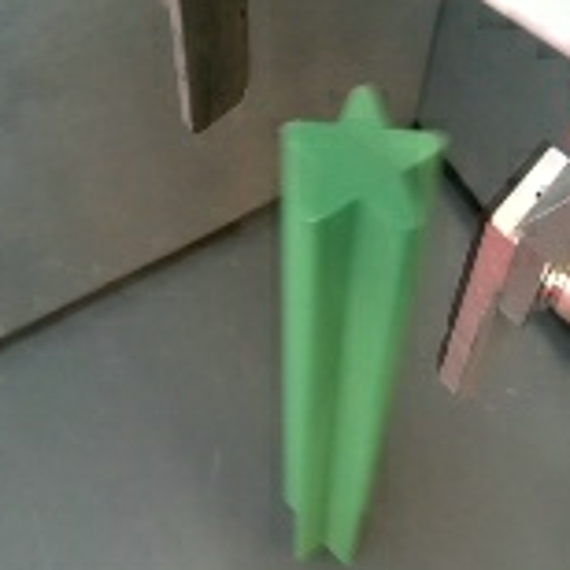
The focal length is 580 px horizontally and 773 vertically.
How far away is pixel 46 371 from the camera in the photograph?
0.28 meters

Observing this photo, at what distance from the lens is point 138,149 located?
11.50 inches

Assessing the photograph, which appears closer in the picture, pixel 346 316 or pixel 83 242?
pixel 346 316

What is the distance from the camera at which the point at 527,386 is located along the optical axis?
27.2cm

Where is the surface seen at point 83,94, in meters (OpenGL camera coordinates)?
(-0.096, 0.068, -0.281)

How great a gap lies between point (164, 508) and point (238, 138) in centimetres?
14.8

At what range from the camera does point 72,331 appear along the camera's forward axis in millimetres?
288

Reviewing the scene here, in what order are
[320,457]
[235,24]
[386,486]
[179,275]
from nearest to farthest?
[235,24] < [320,457] < [386,486] < [179,275]

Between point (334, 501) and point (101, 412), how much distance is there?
0.394ft

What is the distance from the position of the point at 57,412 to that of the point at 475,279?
0.700 feet

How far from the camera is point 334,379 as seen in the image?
0.16m

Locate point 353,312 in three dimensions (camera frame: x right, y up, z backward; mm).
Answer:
(16, -5, -140)

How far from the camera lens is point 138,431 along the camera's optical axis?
10.29 inches

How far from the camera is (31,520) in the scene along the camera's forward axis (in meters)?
0.24

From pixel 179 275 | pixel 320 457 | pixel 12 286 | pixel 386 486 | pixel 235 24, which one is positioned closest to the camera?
pixel 235 24

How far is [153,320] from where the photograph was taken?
29.1 cm

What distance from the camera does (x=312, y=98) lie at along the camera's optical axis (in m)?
0.32

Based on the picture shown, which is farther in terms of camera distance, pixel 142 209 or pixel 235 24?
pixel 142 209

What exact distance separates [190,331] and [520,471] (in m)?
0.16

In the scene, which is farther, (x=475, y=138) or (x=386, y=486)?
(x=475, y=138)

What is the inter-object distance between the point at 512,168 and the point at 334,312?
0.21 metres

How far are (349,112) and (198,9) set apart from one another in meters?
0.04

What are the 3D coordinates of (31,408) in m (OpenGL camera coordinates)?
(-0.118, -0.043, -0.267)
